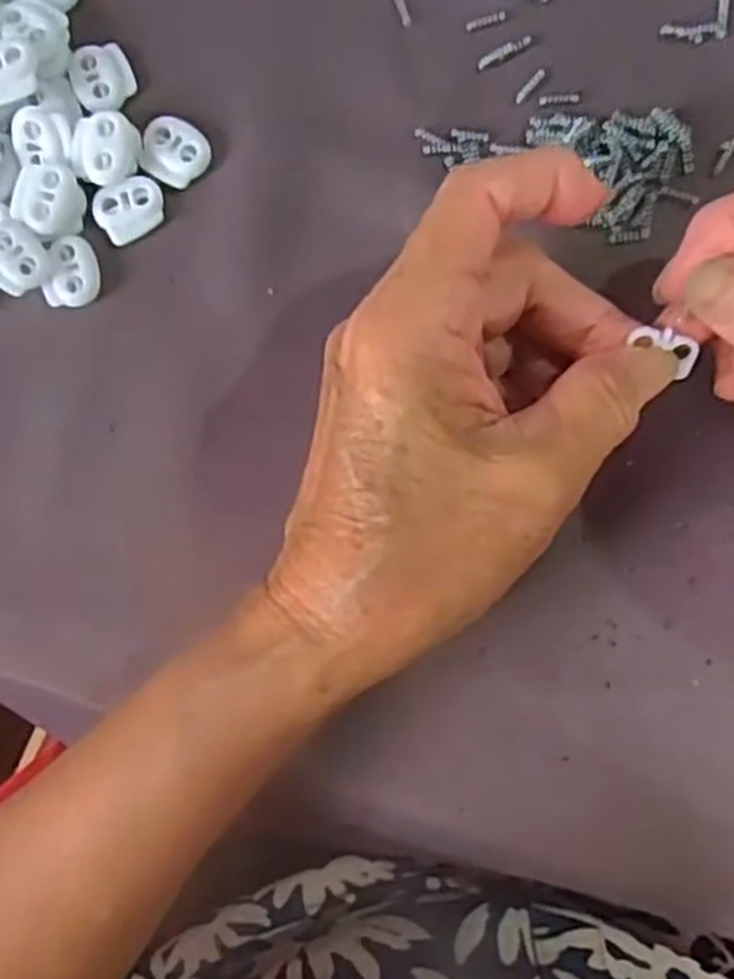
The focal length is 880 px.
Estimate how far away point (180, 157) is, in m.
0.274
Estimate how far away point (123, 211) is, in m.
0.273
